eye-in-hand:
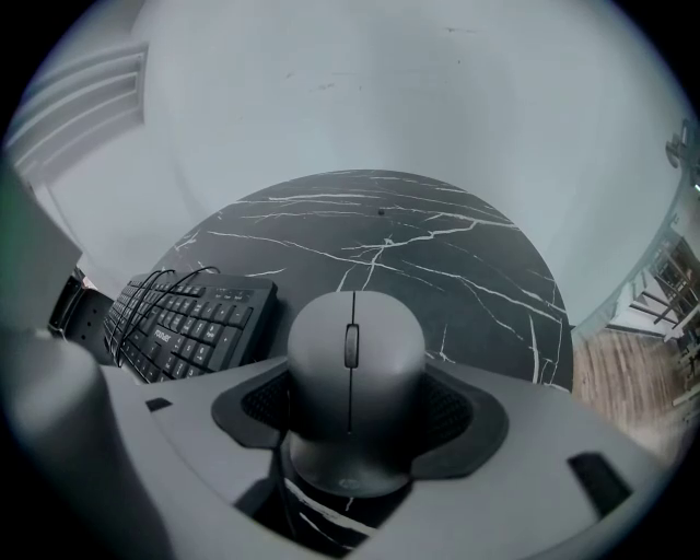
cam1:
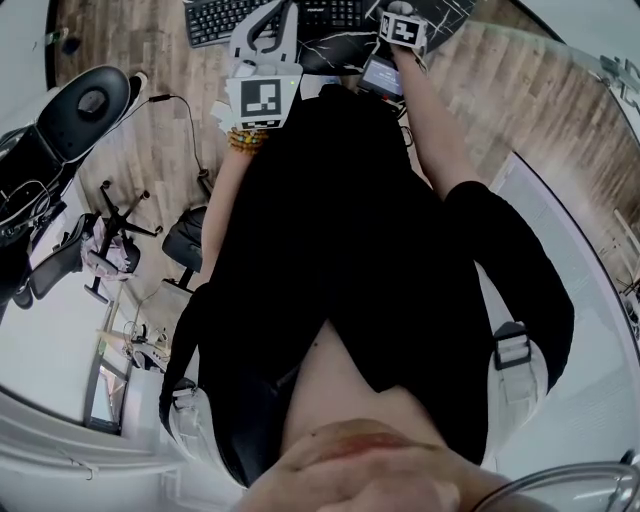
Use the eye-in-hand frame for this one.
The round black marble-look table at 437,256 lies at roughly 7.3 inches from the camera.
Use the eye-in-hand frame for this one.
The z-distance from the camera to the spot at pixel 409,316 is 3.5 inches.
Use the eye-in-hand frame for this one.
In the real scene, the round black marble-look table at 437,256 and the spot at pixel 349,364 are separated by 6.6 inches, point to point.
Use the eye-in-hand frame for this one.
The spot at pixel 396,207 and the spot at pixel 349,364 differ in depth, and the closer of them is the spot at pixel 349,364.
